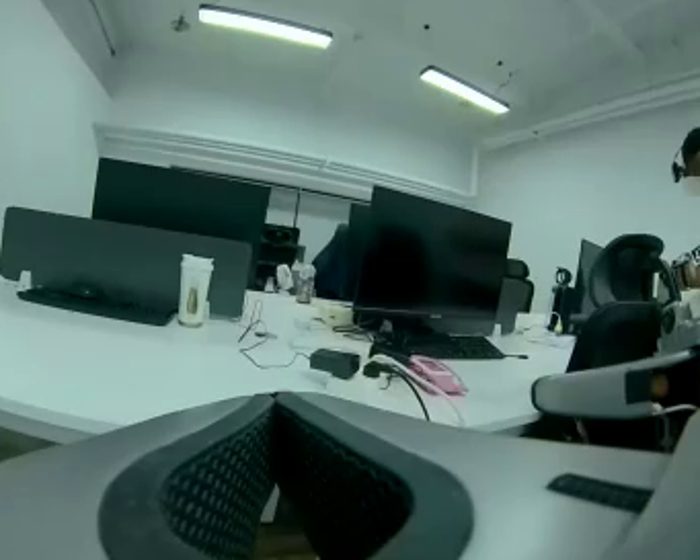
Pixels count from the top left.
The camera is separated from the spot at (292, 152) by 3.338 m.
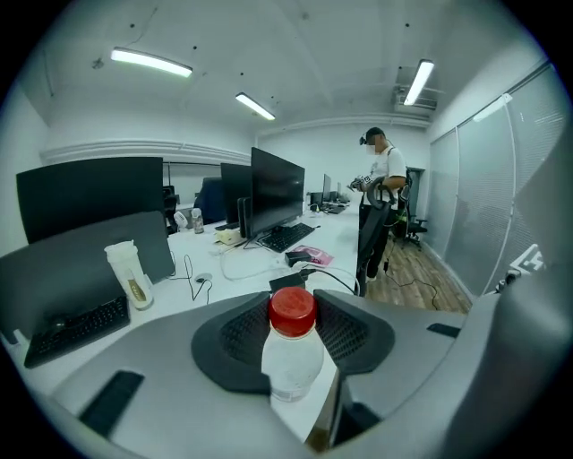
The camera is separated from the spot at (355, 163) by 3.062 m.
